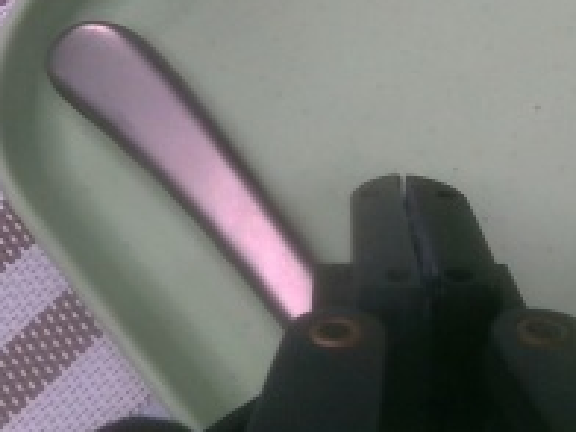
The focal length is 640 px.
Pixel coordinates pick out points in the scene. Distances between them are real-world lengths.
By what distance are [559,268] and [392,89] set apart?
4.5cm

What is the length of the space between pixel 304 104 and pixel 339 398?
7.2 cm

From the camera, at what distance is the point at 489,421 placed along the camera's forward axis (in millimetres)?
75

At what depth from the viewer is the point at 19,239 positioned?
0.421ft

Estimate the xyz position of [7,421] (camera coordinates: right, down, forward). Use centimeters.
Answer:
(-5.1, 3.8, 12.2)

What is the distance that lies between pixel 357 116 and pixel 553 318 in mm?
60

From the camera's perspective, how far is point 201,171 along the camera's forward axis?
0.120m

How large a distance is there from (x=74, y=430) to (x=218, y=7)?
0.085 m

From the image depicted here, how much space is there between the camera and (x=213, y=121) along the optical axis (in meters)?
0.124

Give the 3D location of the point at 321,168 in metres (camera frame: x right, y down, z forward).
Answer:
(0.007, -0.009, 0.120)

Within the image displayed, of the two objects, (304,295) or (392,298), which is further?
(304,295)

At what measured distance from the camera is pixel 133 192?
124 mm

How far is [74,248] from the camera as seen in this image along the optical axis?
0.114m

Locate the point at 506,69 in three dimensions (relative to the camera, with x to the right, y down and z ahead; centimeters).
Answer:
(4.2, -2.8, 11.7)

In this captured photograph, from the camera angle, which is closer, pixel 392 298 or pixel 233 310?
pixel 392 298

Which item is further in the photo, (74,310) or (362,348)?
(74,310)

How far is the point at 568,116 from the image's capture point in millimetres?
114

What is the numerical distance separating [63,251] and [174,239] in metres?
0.020

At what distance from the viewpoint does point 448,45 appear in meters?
0.120

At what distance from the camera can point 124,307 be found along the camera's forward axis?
0.112 meters
